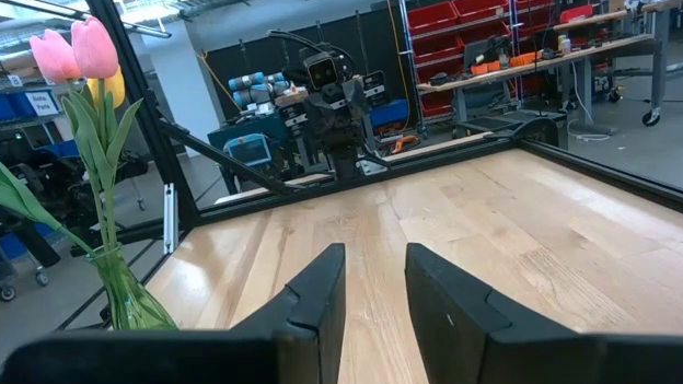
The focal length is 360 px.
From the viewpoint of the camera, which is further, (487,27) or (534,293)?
(487,27)

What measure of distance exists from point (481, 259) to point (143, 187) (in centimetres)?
499.9

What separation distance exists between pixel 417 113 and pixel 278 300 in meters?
4.689

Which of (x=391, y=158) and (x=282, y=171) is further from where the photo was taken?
(x=282, y=171)

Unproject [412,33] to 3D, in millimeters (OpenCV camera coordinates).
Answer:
(866, -1944, 4339)

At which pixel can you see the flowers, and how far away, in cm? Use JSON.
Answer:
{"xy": [73, 51], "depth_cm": 30.5}

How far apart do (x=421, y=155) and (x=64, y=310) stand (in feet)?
9.391

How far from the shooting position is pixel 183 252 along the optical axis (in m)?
0.666

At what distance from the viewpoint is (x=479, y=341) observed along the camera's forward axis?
0.060 m

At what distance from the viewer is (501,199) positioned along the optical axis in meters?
0.544

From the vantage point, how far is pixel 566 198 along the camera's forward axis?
49.7 cm

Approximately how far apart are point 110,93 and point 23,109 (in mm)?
3638

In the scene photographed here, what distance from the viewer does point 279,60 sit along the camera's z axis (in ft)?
13.709

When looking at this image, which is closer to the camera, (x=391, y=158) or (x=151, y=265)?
(x=151, y=265)

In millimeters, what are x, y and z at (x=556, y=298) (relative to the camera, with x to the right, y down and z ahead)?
(203, 100, 330)

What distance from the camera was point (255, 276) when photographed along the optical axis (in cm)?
51.2

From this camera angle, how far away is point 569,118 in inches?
147.54

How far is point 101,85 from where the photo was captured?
1.061 ft
